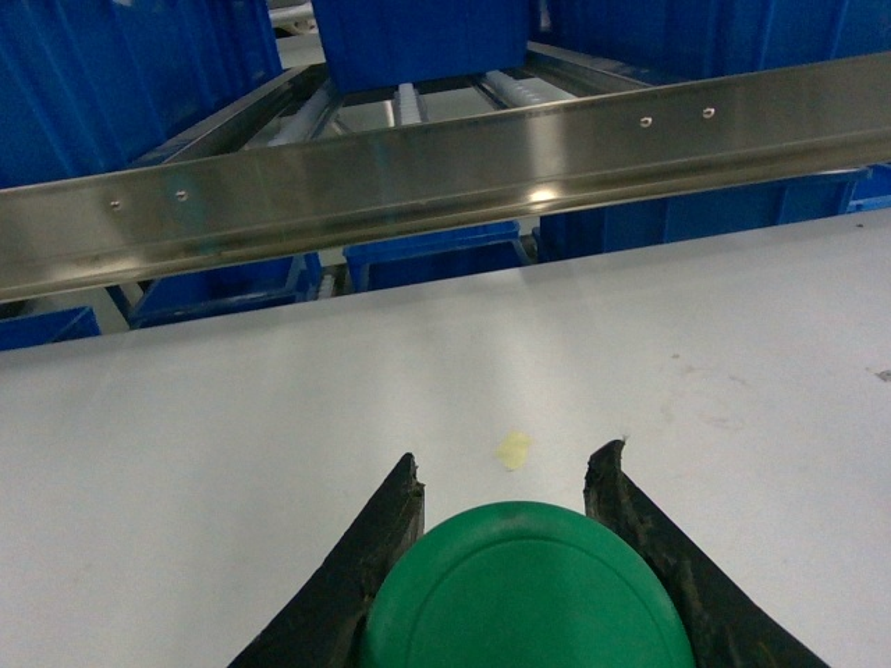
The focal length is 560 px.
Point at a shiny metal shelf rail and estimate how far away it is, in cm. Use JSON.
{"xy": [749, 128], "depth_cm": 45.3}
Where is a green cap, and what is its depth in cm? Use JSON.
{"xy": [518, 585], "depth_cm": 6.5}
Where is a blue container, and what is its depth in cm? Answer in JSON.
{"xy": [382, 42], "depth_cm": 81.9}
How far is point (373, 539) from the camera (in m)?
0.07
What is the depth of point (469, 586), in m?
0.07
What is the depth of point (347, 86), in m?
0.85
